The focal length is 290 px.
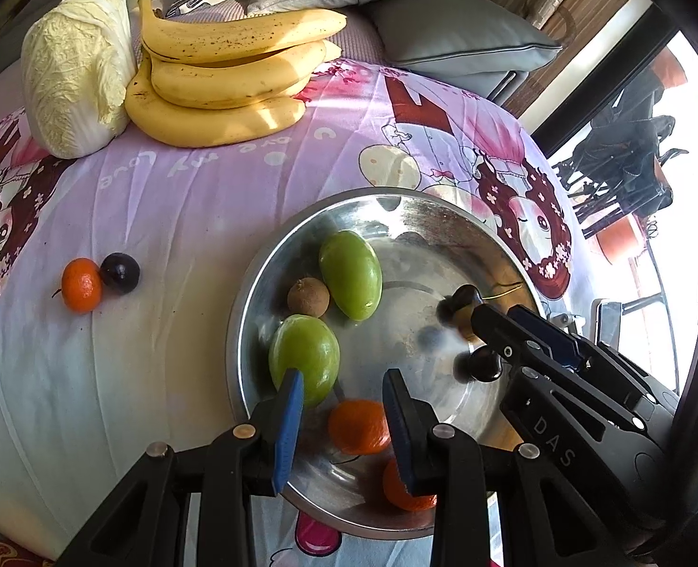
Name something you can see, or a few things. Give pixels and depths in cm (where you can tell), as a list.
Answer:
- steel bowl [437, 205]: 20.8 cm
- napa cabbage [74, 72]
- small brown fruit [307, 297]: 17.0 cm
- tangerine [81, 286]
- dark plum [120, 272]: 14.2 cm

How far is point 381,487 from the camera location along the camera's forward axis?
151 millimetres

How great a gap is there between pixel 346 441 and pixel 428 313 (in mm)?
112

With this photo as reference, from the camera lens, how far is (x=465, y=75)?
0.38 metres

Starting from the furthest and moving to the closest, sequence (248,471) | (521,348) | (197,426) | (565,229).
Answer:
(565,229), (197,426), (521,348), (248,471)

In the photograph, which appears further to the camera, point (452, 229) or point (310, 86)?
point (310, 86)

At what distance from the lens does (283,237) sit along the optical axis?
0.17 metres

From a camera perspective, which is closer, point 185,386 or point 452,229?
point 185,386

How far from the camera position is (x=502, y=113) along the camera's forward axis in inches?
15.29

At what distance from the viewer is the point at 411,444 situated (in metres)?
0.07

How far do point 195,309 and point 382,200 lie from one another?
0.14m

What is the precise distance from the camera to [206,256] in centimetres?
17.8

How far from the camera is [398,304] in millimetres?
206

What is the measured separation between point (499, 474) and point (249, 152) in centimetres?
26.0

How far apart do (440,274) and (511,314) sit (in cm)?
7.3

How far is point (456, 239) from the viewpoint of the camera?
0.730ft

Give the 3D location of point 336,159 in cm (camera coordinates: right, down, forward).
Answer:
(-1.0, -10.6, 23.2)

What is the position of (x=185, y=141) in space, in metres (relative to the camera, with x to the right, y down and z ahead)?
(-0.137, -0.124, 0.197)
